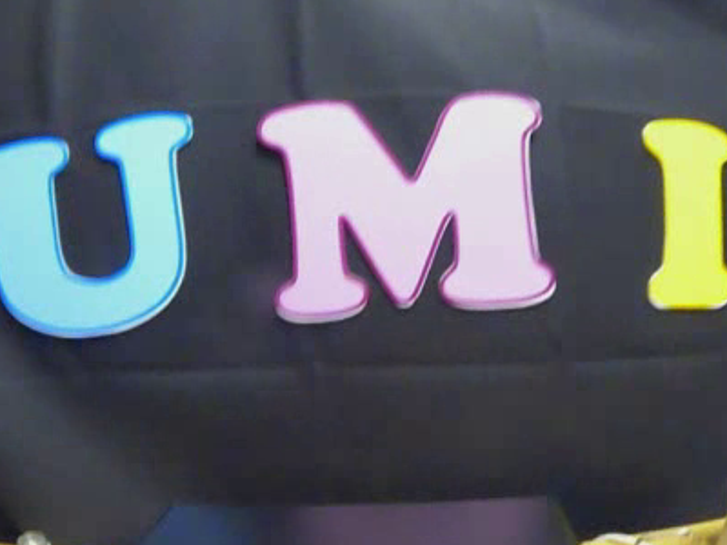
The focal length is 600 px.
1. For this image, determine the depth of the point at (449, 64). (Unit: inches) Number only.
29
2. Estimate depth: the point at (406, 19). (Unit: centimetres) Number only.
74
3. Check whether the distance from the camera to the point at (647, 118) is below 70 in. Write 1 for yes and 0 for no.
1
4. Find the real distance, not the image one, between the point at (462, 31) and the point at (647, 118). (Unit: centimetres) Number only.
29
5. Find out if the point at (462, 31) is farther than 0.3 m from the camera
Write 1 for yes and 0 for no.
1
